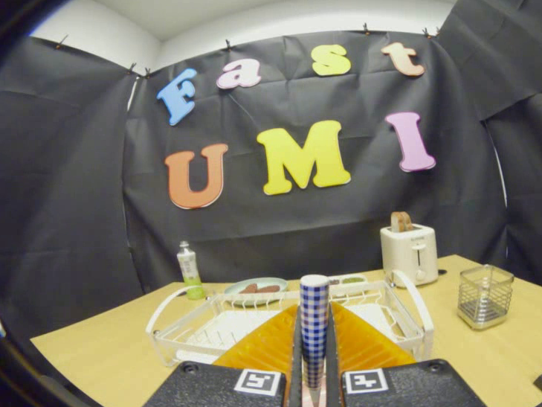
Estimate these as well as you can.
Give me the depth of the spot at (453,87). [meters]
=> 0.778 metres
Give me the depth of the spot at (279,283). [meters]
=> 0.766 metres
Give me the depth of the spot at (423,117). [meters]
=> 0.819 metres
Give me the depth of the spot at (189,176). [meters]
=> 1.032 metres
